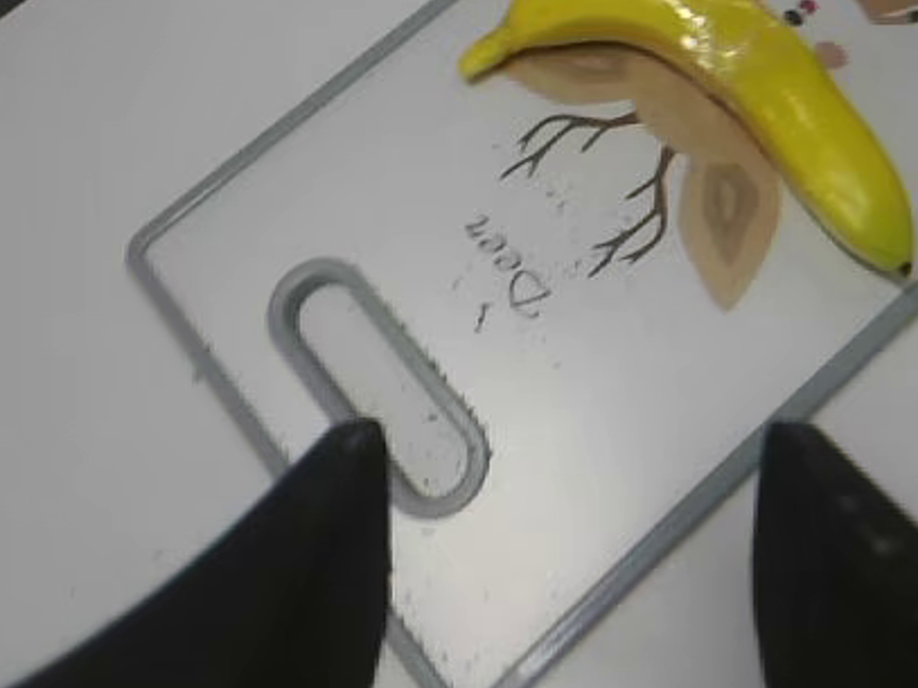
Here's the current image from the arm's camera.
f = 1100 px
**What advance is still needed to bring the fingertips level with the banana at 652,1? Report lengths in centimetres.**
29.9 cm.

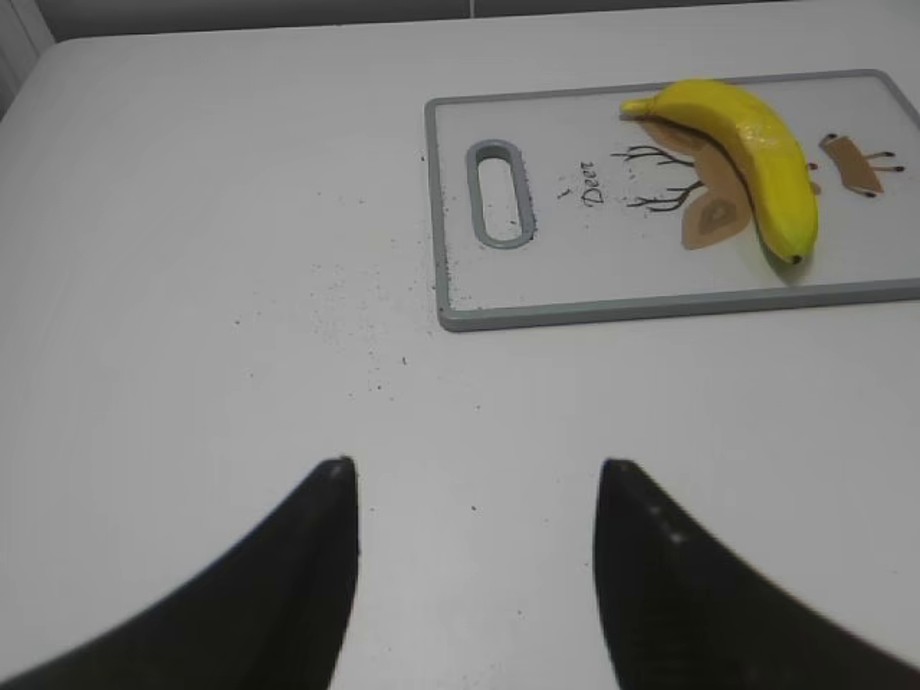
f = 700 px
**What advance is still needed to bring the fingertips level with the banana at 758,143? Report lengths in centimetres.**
36.0 cm.

